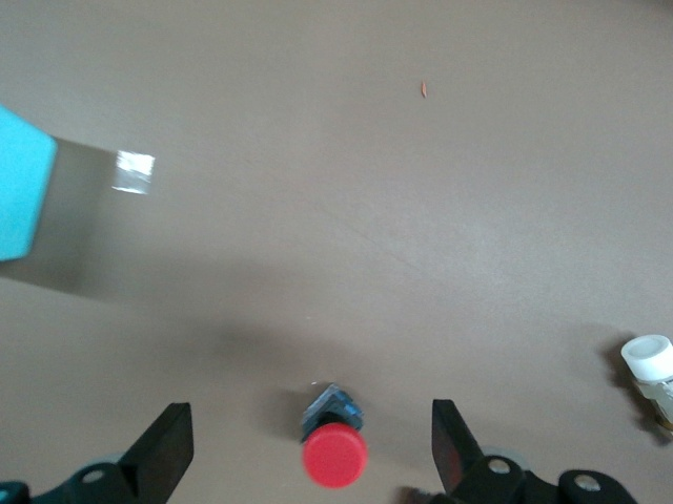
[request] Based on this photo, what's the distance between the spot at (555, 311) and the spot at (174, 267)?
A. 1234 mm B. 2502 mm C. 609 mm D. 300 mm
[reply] D
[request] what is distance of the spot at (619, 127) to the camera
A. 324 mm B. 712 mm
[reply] A
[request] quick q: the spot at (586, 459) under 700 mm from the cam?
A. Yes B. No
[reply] A
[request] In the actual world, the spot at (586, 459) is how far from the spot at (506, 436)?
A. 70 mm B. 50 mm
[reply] A
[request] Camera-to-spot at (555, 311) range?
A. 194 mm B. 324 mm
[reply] B
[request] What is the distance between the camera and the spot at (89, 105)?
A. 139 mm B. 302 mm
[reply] B
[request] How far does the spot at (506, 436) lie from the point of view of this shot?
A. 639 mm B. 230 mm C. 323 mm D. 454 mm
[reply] C
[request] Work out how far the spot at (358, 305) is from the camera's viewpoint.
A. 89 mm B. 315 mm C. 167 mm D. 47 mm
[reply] B
